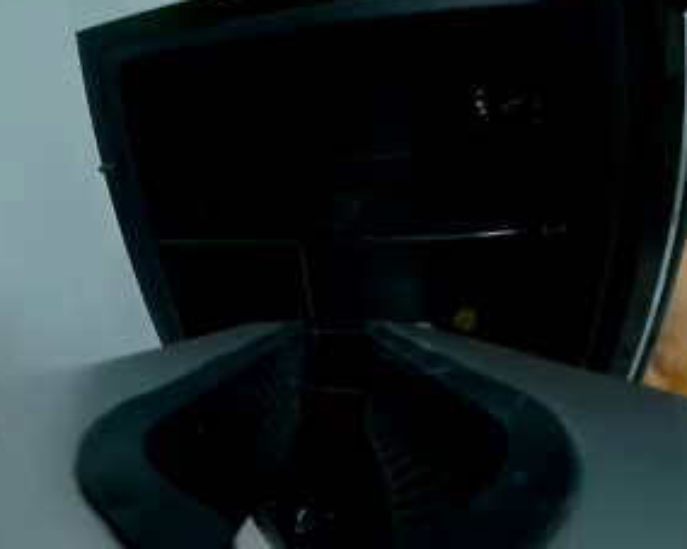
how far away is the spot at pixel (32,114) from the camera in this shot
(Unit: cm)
44.1 centimetres
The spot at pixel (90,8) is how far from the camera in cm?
42.7 centimetres
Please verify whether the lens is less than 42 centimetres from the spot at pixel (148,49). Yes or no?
yes
